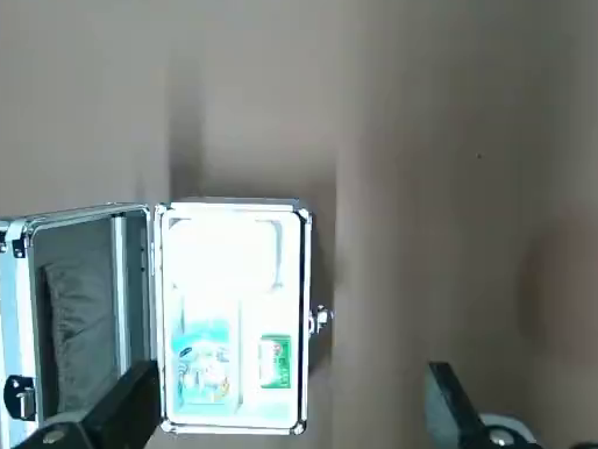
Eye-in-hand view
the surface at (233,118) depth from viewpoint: 57cm.
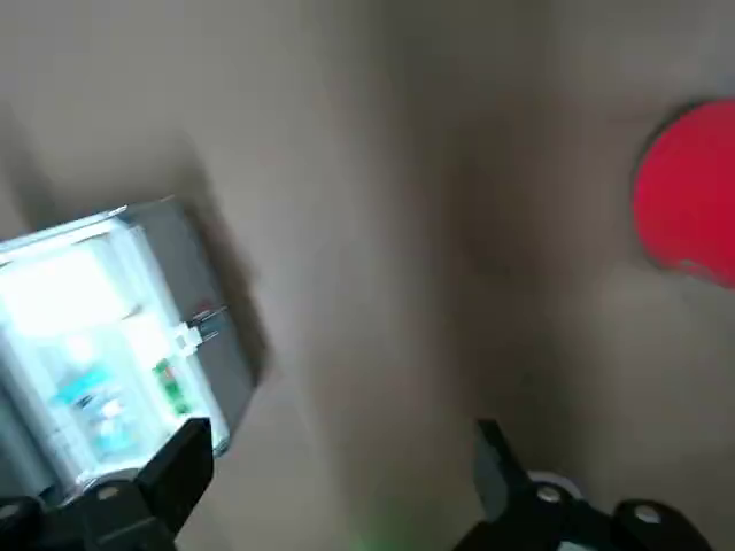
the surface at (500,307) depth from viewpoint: 52cm.
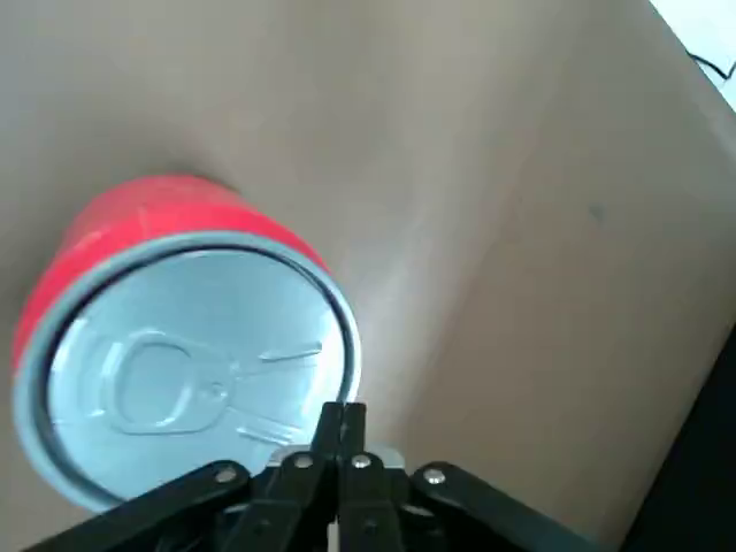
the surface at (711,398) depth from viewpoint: 87cm.
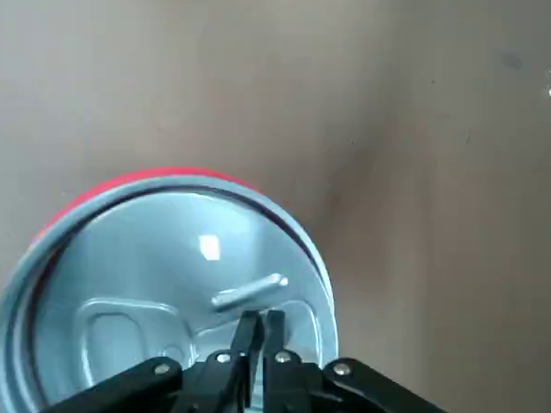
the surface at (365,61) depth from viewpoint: 45cm.
